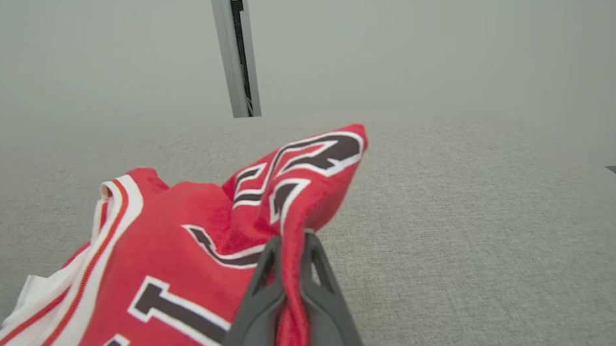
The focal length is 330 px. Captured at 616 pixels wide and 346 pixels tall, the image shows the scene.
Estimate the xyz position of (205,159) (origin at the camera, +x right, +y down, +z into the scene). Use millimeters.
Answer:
(-106, -14, 335)

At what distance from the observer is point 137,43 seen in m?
0.671

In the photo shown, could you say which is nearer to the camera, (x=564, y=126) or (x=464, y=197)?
(x=464, y=197)

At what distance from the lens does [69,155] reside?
35.9cm

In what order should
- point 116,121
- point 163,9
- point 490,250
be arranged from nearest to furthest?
1. point 490,250
2. point 163,9
3. point 116,121

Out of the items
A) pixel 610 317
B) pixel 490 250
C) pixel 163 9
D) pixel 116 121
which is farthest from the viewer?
pixel 116 121

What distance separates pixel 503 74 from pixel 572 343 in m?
0.707

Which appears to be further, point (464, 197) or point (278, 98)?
point (278, 98)

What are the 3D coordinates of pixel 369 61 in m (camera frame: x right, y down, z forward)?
(0.126, -0.231, 0.724)

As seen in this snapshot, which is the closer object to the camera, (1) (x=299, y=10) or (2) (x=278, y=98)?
(1) (x=299, y=10)

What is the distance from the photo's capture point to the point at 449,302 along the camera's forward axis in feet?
0.621

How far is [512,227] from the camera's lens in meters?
0.243

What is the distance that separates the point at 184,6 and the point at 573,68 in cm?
81.2

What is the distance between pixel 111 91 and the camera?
710mm

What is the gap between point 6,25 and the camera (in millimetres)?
631

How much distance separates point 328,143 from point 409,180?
203 millimetres

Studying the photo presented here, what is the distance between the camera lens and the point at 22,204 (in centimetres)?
27.2

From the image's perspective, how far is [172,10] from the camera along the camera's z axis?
2.135 feet

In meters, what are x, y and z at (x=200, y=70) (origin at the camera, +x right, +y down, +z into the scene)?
(-0.227, -0.215, 0.707)

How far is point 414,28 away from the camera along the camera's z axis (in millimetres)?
696

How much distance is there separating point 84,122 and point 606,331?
898mm

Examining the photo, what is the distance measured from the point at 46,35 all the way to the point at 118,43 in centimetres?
14.4

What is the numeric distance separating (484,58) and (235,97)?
0.532 m
